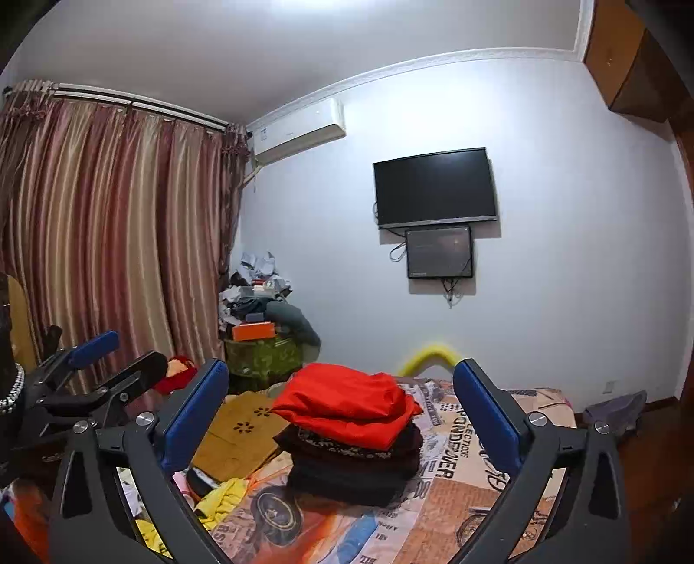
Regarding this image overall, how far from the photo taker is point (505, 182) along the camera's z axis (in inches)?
48.49

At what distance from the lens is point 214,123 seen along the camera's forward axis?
1904 millimetres

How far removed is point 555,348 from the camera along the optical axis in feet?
3.665

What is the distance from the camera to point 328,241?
1842 mm

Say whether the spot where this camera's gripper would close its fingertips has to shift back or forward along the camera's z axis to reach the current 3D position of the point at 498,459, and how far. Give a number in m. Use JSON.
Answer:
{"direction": "back", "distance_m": 0.054}

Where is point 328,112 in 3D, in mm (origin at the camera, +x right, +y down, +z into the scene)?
(-60, -1254, 1626)

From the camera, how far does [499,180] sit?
1.250m

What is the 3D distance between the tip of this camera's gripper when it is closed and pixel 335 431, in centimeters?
28.8

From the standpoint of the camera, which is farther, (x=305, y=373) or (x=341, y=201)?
(x=341, y=201)

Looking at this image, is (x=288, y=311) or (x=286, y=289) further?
(x=286, y=289)

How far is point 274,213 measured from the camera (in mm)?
2075

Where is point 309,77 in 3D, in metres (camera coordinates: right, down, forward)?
(-0.205, -1.591, 1.566)

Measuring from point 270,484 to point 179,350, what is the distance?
4.746 feet

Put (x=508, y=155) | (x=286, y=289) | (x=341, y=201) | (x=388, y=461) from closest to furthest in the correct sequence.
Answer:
(x=388, y=461), (x=508, y=155), (x=341, y=201), (x=286, y=289)

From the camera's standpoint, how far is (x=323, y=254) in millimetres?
1865

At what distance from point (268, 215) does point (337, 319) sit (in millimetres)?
1036

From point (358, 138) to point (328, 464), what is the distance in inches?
73.91

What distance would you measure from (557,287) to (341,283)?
139.5cm

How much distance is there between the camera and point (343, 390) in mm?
419

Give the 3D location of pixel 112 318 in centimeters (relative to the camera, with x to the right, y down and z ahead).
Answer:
(-136.1, 20.0, 117.8)

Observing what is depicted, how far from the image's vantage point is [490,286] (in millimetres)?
1328

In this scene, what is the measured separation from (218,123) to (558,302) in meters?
2.944

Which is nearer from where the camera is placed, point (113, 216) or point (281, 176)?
point (113, 216)

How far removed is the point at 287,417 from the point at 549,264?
151.6 centimetres

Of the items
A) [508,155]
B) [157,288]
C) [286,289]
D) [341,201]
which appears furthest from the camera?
[286,289]

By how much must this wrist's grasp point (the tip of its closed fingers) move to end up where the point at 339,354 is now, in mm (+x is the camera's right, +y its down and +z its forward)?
(23, 453, 1713)

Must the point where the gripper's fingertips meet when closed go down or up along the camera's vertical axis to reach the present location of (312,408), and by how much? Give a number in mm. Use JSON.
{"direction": "down", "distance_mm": 152}
